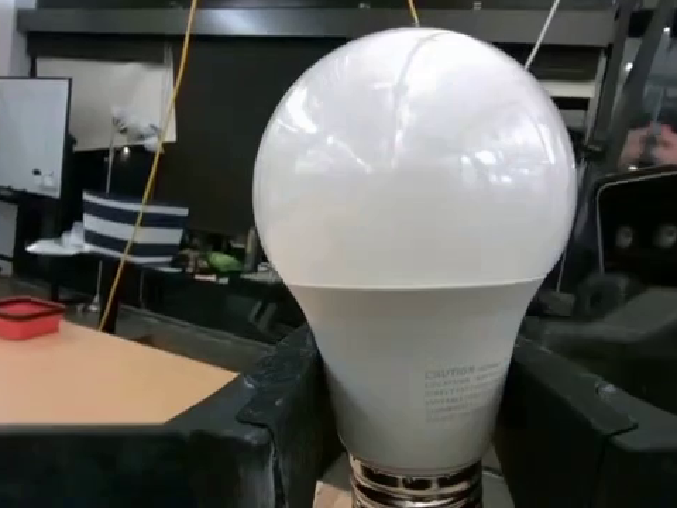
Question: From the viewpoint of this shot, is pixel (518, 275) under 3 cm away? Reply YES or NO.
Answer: NO

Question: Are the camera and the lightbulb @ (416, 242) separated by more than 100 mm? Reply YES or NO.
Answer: NO

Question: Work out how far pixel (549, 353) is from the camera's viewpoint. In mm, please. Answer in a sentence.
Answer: From the viewpoint of this photo, pixel (549, 353) is 81 mm away.

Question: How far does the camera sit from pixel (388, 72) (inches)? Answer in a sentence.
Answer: The depth of pixel (388, 72) is 2.4 in.

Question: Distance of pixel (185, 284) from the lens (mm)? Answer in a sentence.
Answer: Pixel (185, 284) appears at a camera distance of 1841 mm.

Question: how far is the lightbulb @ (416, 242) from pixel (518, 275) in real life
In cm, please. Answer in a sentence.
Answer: The distance from pixel (518, 275) to the lightbulb @ (416, 242) is 1.6 cm.

